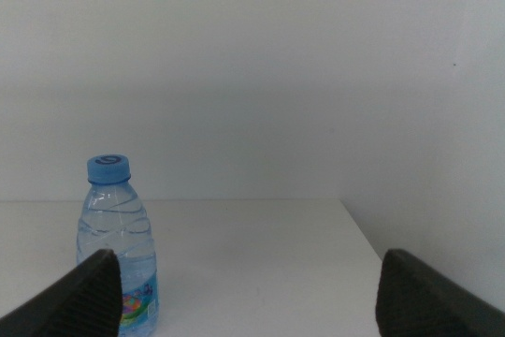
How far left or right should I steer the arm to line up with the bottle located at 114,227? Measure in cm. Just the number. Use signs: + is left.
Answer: 9.3
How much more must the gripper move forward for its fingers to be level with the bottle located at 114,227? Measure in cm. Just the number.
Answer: 18.7
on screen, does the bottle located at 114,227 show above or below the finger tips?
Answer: above
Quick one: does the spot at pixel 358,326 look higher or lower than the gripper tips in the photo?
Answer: lower
